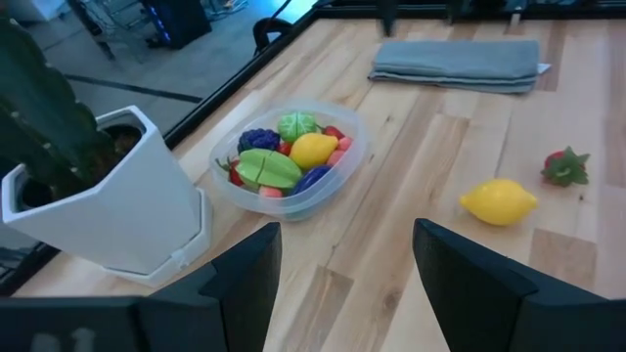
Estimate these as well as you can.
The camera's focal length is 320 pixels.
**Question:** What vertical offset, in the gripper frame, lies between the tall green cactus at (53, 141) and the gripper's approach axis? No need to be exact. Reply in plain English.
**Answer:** For the arm to point straight at the tall green cactus at (53, 141), its up/down shift in the gripper's own frame is 1 mm up.

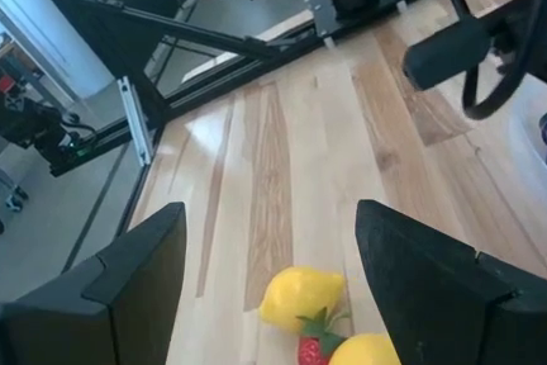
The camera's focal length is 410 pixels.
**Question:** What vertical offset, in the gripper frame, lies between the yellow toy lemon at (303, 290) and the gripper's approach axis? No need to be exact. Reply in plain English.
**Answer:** For the arm to point straight at the yellow toy lemon at (303, 290), its up/down shift in the gripper's own frame is 134 mm down.

